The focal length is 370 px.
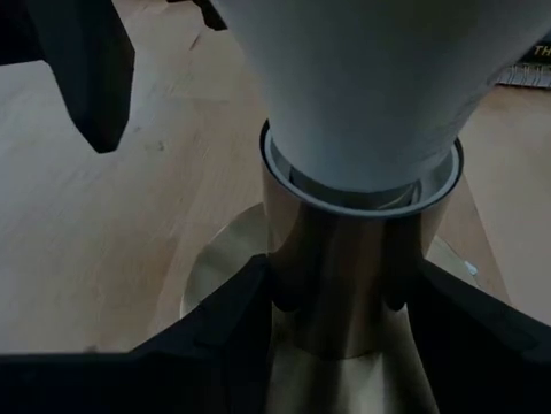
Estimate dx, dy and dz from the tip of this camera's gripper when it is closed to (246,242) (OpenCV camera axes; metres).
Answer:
(-0.031, -0.006, 0.042)

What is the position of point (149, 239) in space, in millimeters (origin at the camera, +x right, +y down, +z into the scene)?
(-52, 14, 160)

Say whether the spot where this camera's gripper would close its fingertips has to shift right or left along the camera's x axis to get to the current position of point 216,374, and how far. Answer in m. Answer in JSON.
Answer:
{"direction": "left", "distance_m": 0.028}

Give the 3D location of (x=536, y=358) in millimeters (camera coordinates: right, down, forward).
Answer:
(39, 23, 52)

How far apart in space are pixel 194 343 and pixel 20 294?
11.7 cm

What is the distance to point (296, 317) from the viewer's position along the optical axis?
0.10 metres

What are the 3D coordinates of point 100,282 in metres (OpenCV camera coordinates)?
(-0.067, 0.029, 0.147)

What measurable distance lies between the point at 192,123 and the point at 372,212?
16.9 centimetres

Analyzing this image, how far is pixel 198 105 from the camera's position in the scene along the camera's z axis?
0.23 m

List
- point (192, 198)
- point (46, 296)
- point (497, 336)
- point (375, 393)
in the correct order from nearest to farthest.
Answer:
point (497, 336), point (375, 393), point (46, 296), point (192, 198)

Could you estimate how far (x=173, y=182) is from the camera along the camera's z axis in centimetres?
18.4

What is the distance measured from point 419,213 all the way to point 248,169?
0.420ft

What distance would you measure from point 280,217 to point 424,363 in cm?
5.2

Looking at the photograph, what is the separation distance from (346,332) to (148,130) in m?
0.16

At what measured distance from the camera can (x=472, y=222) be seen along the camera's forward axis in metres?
0.16

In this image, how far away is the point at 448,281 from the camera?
84mm

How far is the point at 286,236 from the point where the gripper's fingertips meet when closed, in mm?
33

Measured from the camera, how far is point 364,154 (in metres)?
0.06

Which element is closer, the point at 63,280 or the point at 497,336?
the point at 497,336

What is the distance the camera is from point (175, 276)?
149 millimetres

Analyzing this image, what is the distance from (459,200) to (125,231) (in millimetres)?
152

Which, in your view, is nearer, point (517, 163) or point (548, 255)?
point (548, 255)

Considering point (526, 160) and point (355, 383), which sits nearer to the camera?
point (355, 383)

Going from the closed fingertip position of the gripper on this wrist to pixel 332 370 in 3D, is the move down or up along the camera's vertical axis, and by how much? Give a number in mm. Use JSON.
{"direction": "down", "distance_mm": 31}

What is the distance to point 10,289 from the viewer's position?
0.15 metres

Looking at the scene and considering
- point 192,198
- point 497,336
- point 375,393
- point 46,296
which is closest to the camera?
point 497,336

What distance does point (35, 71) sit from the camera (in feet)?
0.85
